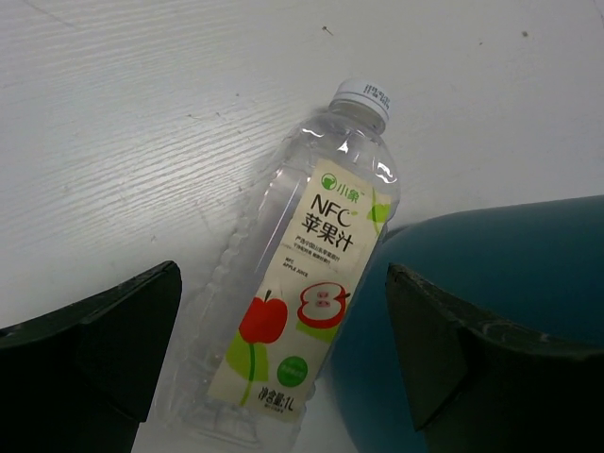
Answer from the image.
Operator: What is the distance between the camera and the table at (141, 122)?
Robot: 240 millimeters or so.
Operator: For this image, determine the depth of the white-green labelled bottle at (317, 283).
Robot: The camera is 195 millimeters from the white-green labelled bottle at (317, 283).
Operator: Tell me if the surface at (24, 158) is farther away than the bin at (510, 275).
Robot: Yep.
Operator: Tell me the distance from the camera to the surface at (293, 392).
Robot: 192 millimeters, roughly.
